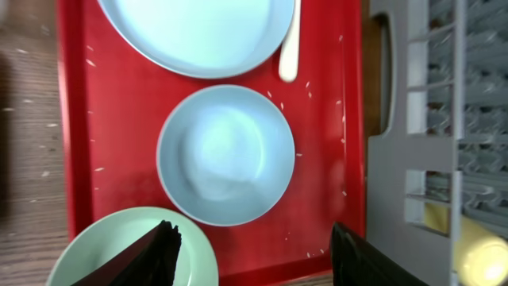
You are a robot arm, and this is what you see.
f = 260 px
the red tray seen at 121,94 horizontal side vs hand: left
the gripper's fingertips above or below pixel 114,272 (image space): above
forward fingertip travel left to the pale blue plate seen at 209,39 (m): 0.202
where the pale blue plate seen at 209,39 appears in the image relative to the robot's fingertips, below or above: above
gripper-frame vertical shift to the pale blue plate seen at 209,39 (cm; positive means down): -5.3
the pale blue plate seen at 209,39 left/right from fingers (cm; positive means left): 4.4
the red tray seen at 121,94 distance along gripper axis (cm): 15.9
